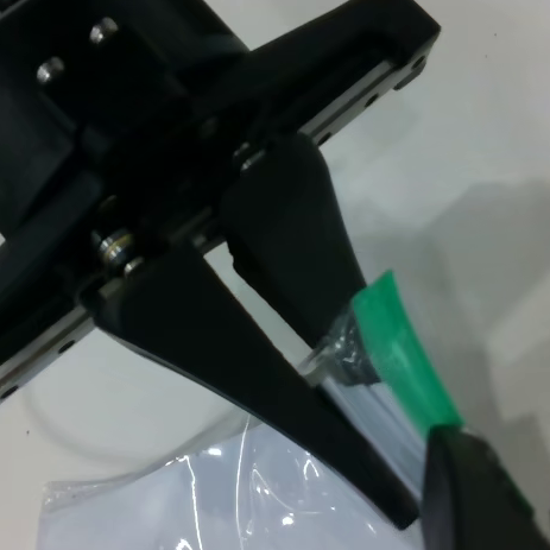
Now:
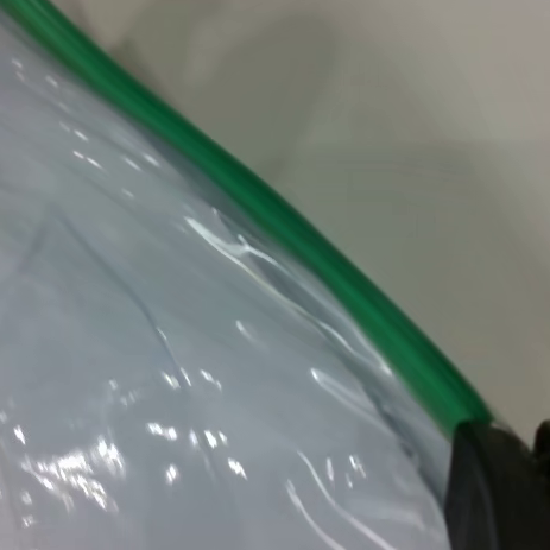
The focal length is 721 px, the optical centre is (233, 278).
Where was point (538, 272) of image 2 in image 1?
out of view
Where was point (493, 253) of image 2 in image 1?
out of view
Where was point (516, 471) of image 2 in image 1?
on the gripper
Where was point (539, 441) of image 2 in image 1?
on the gripper
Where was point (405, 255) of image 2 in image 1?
out of view
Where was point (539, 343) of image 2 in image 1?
out of view
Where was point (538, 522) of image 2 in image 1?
on the gripper
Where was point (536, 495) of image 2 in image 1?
on the gripper
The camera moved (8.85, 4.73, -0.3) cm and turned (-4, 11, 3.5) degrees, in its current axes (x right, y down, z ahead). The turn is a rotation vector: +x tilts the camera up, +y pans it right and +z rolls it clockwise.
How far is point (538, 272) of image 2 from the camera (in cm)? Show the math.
In image 1: out of view, so can't triangulate
Estimated depth ~ 17.2 cm
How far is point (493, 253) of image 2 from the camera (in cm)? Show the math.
In image 1: out of view, so can't triangulate
Estimated depth ~ 17.8 cm
